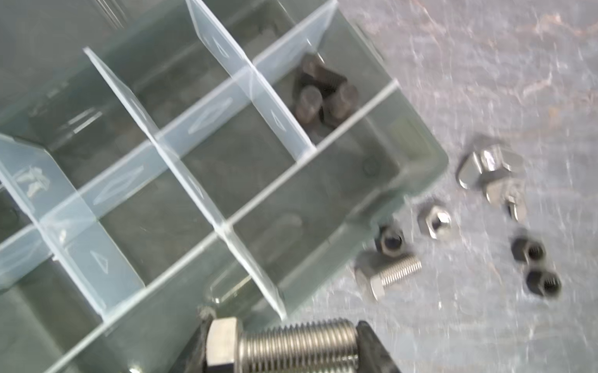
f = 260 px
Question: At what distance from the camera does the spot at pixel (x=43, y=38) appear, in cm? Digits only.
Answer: 19.0

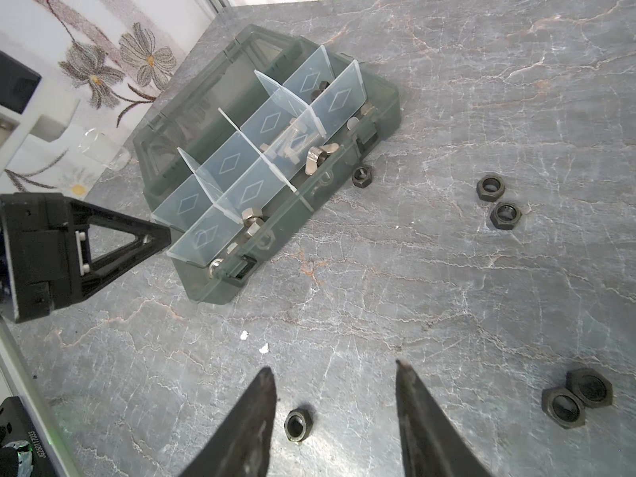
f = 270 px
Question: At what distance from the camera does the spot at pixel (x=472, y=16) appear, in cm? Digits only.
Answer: 32.6

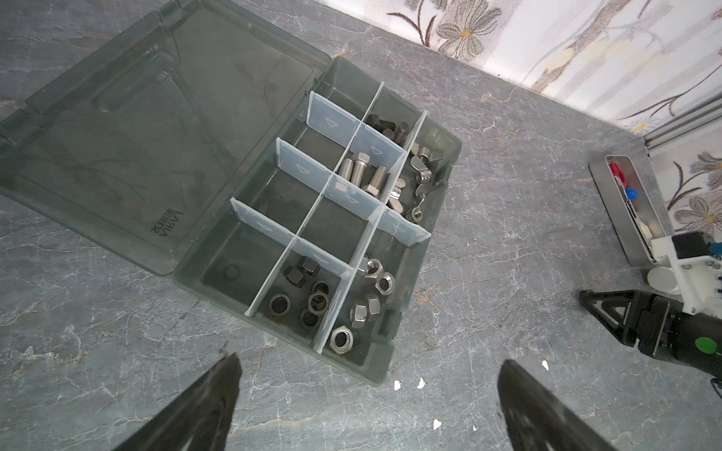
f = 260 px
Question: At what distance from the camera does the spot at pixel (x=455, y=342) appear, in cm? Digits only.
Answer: 31.6

